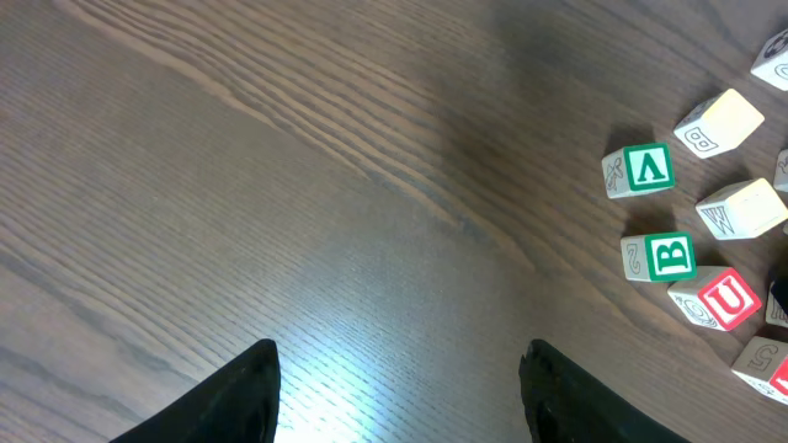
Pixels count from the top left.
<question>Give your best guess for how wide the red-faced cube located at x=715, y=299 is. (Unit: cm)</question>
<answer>4.1 centimetres</answer>
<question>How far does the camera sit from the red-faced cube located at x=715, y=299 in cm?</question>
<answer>25.0 centimetres</answer>
